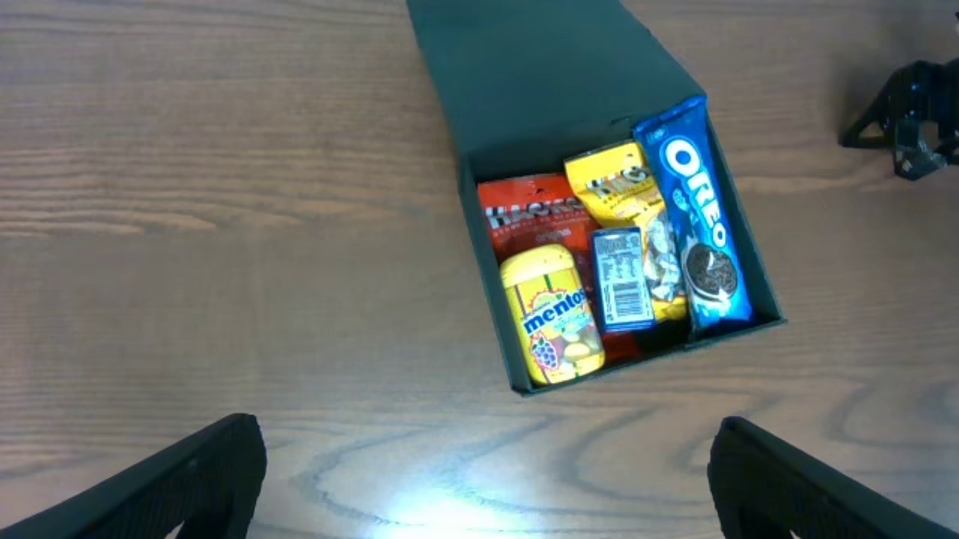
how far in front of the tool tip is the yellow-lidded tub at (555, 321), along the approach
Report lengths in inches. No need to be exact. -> It's 8 in.
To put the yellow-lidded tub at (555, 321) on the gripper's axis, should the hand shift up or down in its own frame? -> It's down.
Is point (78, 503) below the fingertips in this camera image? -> Yes.
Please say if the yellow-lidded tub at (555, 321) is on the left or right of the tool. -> I'd say right.
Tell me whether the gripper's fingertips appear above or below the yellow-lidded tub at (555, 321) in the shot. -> The gripper's fingertips appear below the yellow-lidded tub at (555, 321) in the shot.
